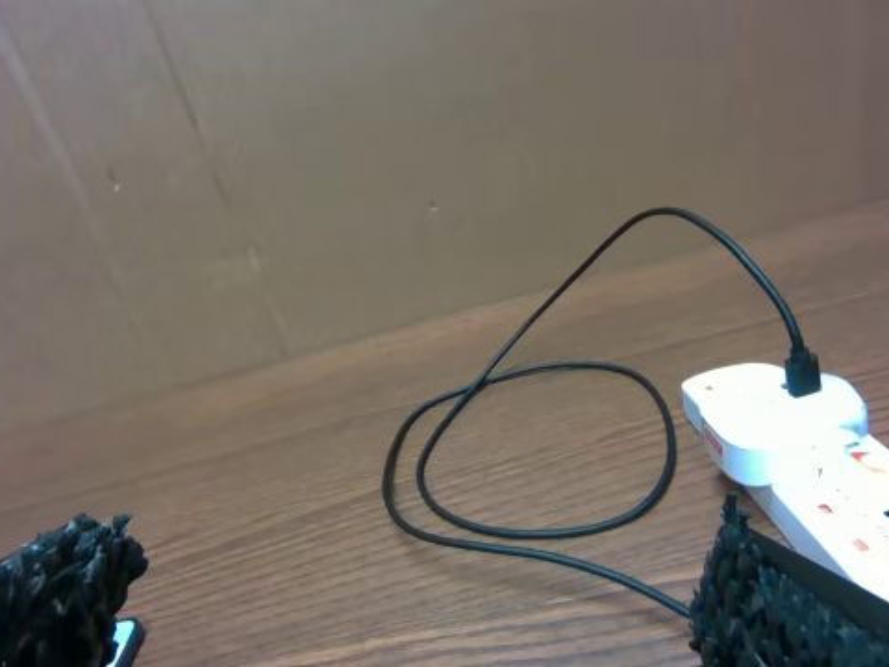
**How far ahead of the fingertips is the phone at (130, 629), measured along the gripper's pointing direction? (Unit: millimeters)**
172

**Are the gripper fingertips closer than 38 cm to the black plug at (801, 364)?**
yes

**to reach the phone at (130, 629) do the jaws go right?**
no

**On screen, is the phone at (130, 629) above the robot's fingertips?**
no

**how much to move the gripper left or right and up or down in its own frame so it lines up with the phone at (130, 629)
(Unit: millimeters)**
left by 169, down by 232

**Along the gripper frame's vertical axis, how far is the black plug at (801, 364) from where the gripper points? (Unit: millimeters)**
down by 60

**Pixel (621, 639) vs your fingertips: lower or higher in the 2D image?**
lower

